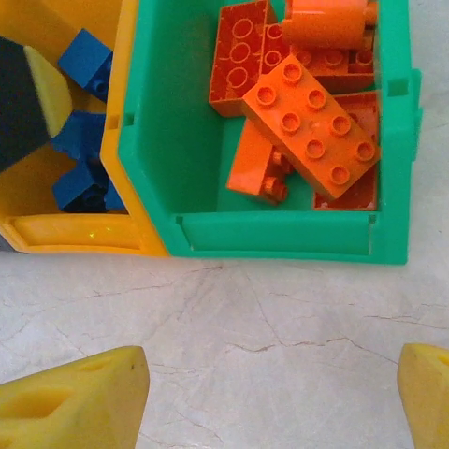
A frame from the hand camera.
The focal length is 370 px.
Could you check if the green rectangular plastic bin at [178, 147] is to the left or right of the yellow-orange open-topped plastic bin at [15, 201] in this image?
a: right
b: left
a
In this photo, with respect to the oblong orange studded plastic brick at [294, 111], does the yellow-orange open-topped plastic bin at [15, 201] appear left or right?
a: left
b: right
a
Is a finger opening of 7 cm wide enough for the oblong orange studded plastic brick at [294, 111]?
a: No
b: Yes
b
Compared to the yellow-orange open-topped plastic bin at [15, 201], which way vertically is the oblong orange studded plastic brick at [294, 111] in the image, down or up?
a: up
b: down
a
